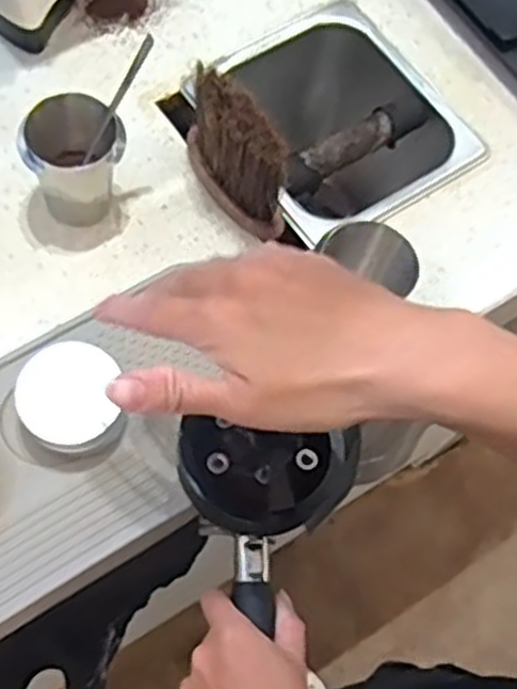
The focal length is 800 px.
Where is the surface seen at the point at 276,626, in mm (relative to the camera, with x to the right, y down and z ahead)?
(10, 153, 425)

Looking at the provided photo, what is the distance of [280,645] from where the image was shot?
414mm

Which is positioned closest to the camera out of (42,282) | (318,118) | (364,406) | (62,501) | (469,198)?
(364,406)

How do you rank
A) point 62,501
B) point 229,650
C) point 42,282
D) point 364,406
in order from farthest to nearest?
1. point 42,282
2. point 62,501
3. point 229,650
4. point 364,406

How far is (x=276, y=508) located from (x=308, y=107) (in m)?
0.41

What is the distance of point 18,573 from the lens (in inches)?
17.44

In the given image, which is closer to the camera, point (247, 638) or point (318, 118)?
point (247, 638)

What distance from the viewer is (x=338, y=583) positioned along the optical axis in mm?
1237

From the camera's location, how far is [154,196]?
0.56m

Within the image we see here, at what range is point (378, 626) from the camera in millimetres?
1234

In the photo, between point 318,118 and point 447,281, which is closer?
point 447,281

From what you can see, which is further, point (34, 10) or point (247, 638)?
point (34, 10)

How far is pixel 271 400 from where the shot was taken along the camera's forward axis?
11.92 inches

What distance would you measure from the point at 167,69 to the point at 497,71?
0.799ft

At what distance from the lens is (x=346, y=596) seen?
123.5 cm

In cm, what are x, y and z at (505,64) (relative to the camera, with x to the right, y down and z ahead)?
(17.8, -20.1, 63.4)

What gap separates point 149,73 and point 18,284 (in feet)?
0.64

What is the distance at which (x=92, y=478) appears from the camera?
46.8 cm

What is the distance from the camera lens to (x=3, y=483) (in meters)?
0.46

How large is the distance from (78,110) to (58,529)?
257mm

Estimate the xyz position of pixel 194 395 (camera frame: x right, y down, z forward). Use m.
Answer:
(-0.025, 0.020, 0.304)

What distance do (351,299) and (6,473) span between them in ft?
0.83

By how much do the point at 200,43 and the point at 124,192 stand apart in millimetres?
142
